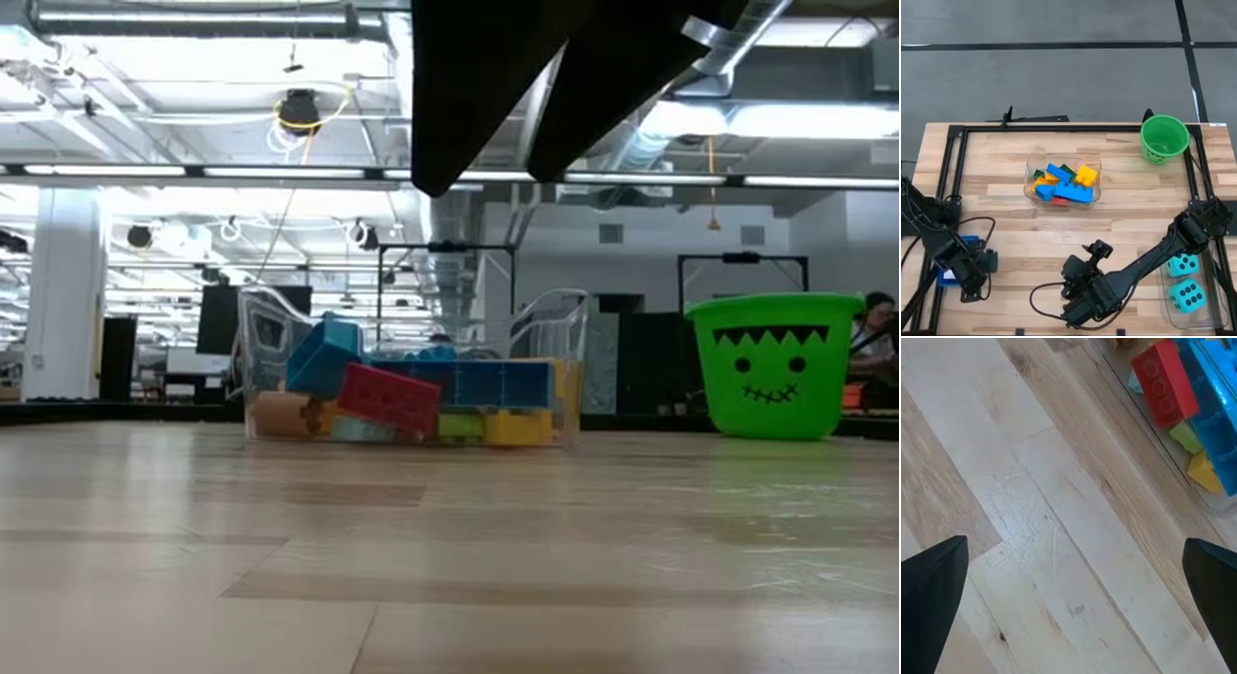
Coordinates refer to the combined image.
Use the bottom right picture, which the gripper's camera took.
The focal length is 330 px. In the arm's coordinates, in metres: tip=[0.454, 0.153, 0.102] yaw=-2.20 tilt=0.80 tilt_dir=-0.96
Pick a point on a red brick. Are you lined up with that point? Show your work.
Red brick: pixel (1165, 378)
Where the gripper would land if lowered vertically: (1006, 586)
Offset right in the image ≈ 0.112 m
Offset up in the image ≈ 0.159 m
Image right, in the arm's axes = (cos(yaw), sin(yaw)) = (cos(-2.20), sin(-2.20)) = (-0.589, -0.808)
Image up, in the arm's axes = (-sin(yaw), cos(yaw)) = (0.808, -0.589)
Move = offset right · image right + offset up · image up = 0.112 · (-0.589, -0.808) + 0.159 · (0.808, -0.589) = (0.063, -0.184) m
Goal = tip + move = (0.454, 0.153) + (0.063, -0.184) = (0.517, -0.031) m
Distance to move = √(0.063² + (-0.184)²) = 0.194 m
Lined up (within 0.02 m)? 0.194 ≥ 0.02, so no
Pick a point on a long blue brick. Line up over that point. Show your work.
Long blue brick: pixel (1228, 421)
Where the gripper would land if lowered vertically: (1006, 586)
Offset right in the image ≈ 0.158 m
Offset up in the image ≈ 0.123 m
Image right, in the arm's axes = (cos(yaw), sin(yaw)) = (cos(-2.20), sin(-2.20)) = (-0.589, -0.808)
Image up, in the arm's axes = (-sin(yaw), cos(yaw)) = (0.808, -0.589)
Move = offset right · image right + offset up · image up = 0.158 · (-0.589, -0.808) + 0.123 · (0.808, -0.589) = (0.006, -0.200) m
Goal = tip + move = (0.454, 0.153) + (0.006, -0.200) = (0.460, -0.047) m
Distance to move = √(0.006² + (-0.200)²) = 0.200 m
Lined up before the move (within 0.02 m)? 0.200 ≥ 0.02, so no
